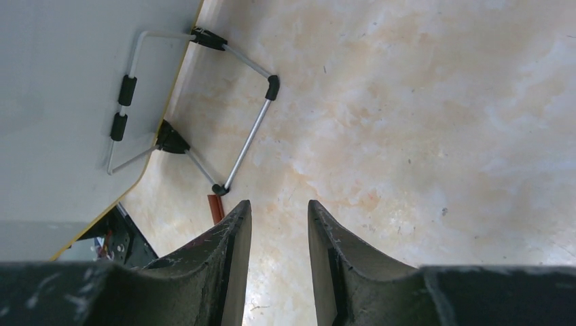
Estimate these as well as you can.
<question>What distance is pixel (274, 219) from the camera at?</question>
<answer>31.6 centimeters</answer>
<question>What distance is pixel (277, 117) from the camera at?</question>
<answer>30.8 centimeters</answer>
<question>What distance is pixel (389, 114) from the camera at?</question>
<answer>23.6 centimeters</answer>
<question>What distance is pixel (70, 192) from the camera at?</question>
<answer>25.7 centimeters</answer>
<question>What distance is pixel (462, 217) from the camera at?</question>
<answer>20.7 centimeters</answer>
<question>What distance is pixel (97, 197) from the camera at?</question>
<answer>30.2 centimeters</answer>
